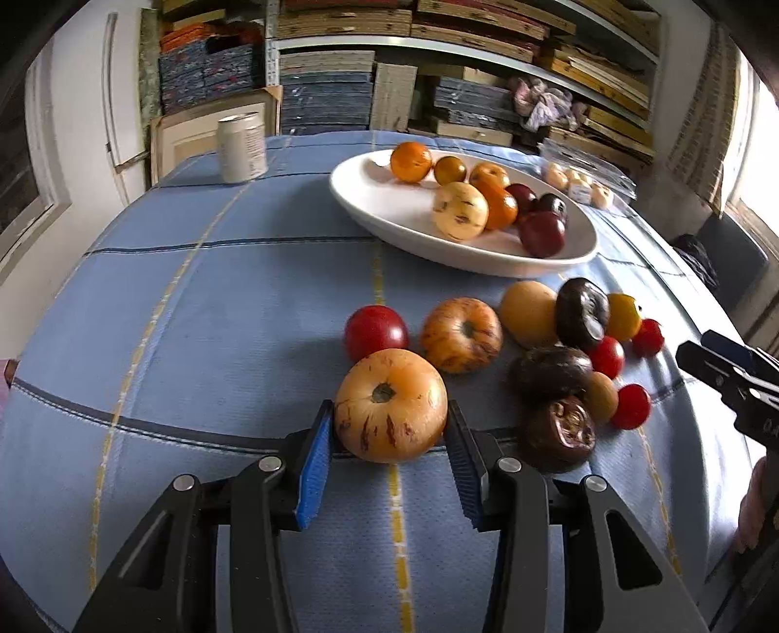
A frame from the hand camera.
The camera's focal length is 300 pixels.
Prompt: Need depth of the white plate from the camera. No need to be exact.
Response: Looks like 26 cm.

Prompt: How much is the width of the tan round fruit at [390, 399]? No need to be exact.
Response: Roughly 4 cm.

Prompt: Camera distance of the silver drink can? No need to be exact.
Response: About 26 cm from the camera.

